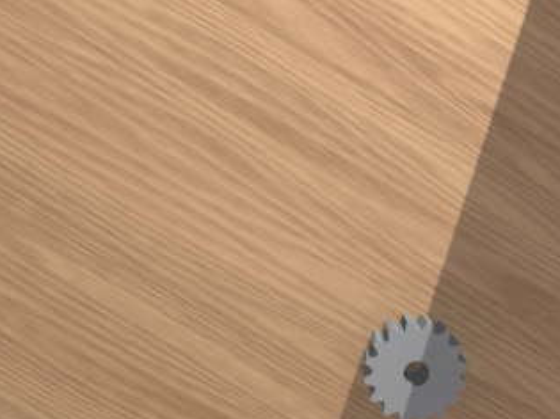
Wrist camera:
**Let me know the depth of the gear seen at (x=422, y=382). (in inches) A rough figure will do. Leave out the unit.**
9

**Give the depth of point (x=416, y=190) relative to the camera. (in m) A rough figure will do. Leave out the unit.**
0.24

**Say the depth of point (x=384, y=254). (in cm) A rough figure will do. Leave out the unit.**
24

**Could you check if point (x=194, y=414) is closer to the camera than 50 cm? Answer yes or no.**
Yes

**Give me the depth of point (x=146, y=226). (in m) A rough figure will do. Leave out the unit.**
0.25

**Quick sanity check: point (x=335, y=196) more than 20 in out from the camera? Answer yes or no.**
No

